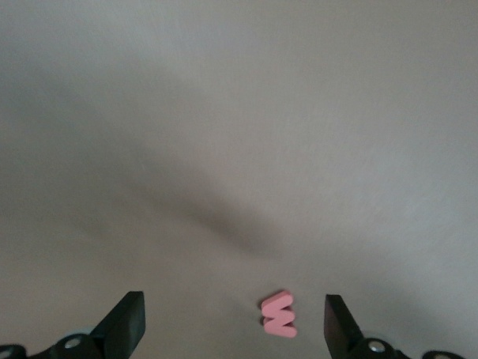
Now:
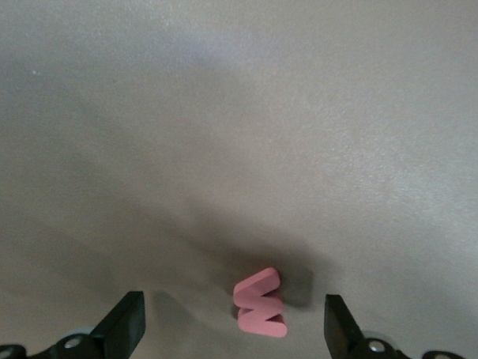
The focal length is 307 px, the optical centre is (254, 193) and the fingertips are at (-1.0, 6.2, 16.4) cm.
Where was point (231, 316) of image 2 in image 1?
[259, 323]
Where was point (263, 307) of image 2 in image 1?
[281, 317]
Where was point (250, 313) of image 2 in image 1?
[272, 321]
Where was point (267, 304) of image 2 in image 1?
[284, 314]
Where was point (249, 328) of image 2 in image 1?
[271, 331]
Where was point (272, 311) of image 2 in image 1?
[287, 319]
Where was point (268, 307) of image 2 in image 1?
[284, 316]
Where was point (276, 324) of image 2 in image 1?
[289, 328]
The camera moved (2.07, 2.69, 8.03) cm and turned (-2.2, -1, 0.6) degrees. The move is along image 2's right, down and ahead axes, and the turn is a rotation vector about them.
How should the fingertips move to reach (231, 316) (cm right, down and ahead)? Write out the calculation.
Same point in image 1: (259, 323)
Lens distortion: small
Corrected for the turn = (259, 323) rotated by (2.2, 1, -0.6) degrees = (266, 309)
Shift in x = 266 − 231 = 35 px
Pixels from centre = 266 − 254 = 12 px
Depth = (focal length × move right − pixels from centre × move ahead) / shift = (307 × 2.07 − 12 × 8.03) / 35 = (635.49 − 96.36) / 35 = 539.13 / 35 = 15.4 cm
Right of the camera = (x − centre x) × depth / focal length = (231 − 254) × 15.4 / 307 = -1.2 cm
Down from the camera = (y − centre y) × depth / focal length = (316 − 193) × 15.4 / 307 = 6.2 cm
Offset = (right, down, depth) − fingertips = (-1.2, 6.2, 15.4) − (-1.0, 6.2, 16.4) = (-0.2, 0.0, -1.0) cm
Between the fingers? yes
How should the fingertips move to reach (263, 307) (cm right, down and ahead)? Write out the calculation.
Same point in image 1: (281, 317)
Lens distortion: small
Corrected for the turn = (281, 317) rotated by (2.2, 1, -0.6) degrees = (287, 303)
Shift in x = 287 − 263 = 24 px
Pixels from centre = 287 − 254 = 33 px
Depth = (focal length × move right − pixels from centre × move ahead) / shift = (307 × 2.07 − 33 × 8.03) / 24 = (635.49 − 264.99) / 24 = 370.5 / 24 = 15.4 cm
Right of the camera = (x − centre x) × depth / focal length = (263 − 254) × 15.4 / 307 = 0.5 cm
Down from the camera = (y − centre y) × depth / focal length = (307 − 193) × 15.4 / 307 = 5.7 cm
Offset = (right, down, depth) − fingertips = (0.5, 5.7, 15.4) − (-1.0, 6.2, 16.4) = (1.5, -0.5, -1.0) cm
Between the fingers? yes
